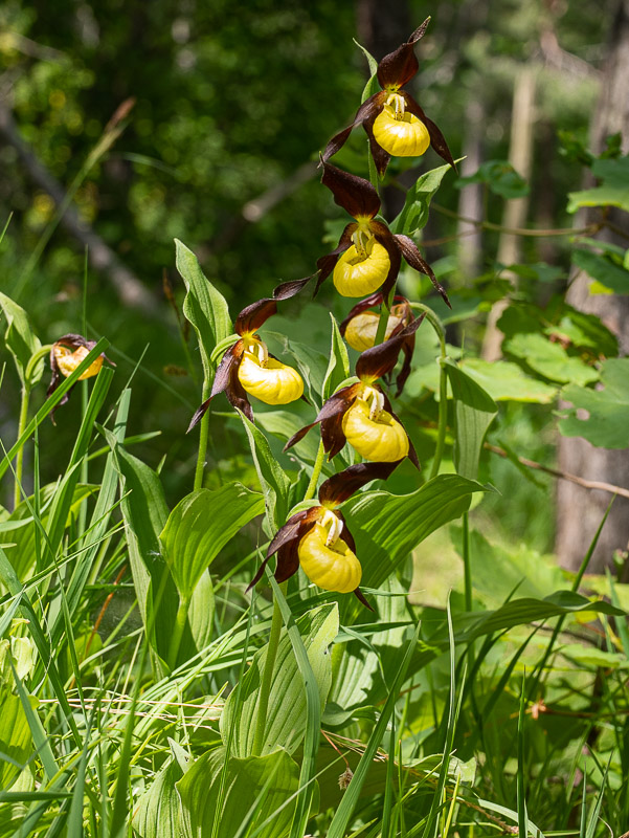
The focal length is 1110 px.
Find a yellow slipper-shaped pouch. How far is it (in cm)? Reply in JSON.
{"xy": [375, 434], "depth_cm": 45.2}
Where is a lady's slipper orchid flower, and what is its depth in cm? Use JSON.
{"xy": [395, 114], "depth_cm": 50.0}
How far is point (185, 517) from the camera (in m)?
0.514
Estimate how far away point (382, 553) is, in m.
0.546
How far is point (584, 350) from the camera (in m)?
0.827
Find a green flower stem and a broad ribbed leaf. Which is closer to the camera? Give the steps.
Green flower stem: at (442, 384), depth ≈ 59.3 cm
Broad ribbed leaf: at (282, 688), depth ≈ 49.4 cm
Comparison: 49.4 < 59.3
Closer: broad ribbed leaf
